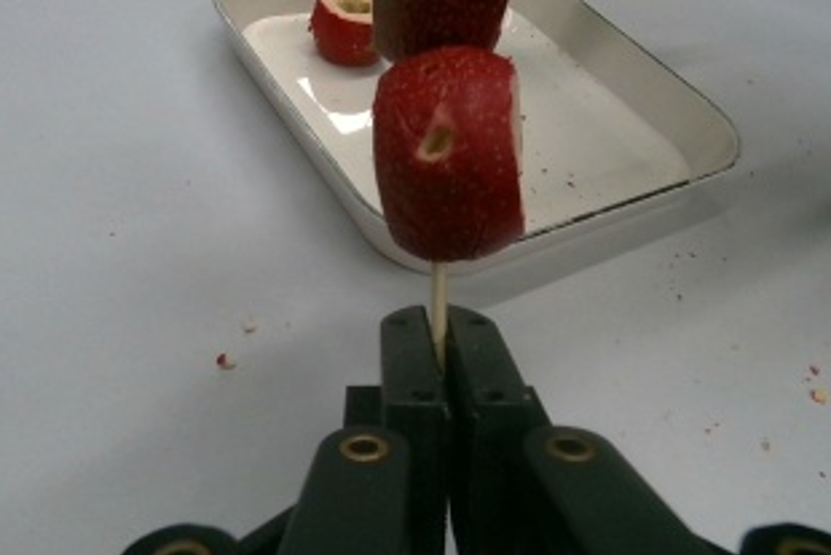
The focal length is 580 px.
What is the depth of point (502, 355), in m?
0.085
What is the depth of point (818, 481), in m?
0.143
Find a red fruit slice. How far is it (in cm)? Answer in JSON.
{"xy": [446, 103], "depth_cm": 7.6}
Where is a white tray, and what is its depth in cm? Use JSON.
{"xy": [625, 138], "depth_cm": 21.5}
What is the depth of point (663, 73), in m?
0.219
